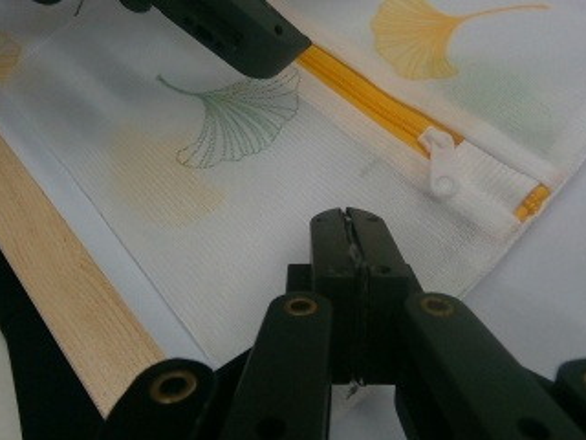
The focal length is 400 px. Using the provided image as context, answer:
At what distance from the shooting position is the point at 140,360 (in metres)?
0.137

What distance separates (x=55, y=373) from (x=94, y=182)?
0.384ft

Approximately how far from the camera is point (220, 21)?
113mm

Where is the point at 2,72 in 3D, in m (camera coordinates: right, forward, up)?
(-0.131, 0.185, 0.067)

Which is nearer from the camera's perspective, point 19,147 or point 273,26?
point 273,26

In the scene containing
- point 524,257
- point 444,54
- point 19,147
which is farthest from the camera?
point 19,147

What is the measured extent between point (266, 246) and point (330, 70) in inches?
2.71

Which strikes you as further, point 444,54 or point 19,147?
point 19,147

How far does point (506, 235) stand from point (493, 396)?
73 mm

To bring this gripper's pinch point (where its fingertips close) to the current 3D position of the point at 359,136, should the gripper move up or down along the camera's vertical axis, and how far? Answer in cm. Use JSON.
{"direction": "up", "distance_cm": 3.4}

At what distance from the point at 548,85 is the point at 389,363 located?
109mm

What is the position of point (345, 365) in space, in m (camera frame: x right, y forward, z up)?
(0.010, 0.073, -0.027)

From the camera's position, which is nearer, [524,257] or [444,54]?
[524,257]

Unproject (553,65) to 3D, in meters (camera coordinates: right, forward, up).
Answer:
(0.086, 0.127, 0.051)

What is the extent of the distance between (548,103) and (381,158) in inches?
2.19

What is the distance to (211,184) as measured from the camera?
139mm

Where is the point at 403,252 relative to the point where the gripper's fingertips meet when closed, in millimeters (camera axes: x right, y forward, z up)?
(18, 3, -3)

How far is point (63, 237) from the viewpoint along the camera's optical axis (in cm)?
16.6

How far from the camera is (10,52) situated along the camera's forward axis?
18.9 cm

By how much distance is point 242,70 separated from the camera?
126 millimetres

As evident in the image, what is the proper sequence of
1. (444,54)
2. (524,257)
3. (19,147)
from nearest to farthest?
1. (524,257)
2. (444,54)
3. (19,147)

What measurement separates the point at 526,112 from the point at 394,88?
1.68 inches

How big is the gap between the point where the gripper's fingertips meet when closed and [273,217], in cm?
2.7

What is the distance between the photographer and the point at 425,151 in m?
0.123

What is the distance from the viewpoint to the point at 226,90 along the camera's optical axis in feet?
0.499

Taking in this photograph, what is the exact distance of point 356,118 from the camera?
0.441 feet

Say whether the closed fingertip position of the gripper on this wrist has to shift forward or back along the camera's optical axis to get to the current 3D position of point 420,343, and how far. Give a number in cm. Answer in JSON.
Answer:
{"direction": "back", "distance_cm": 5.3}
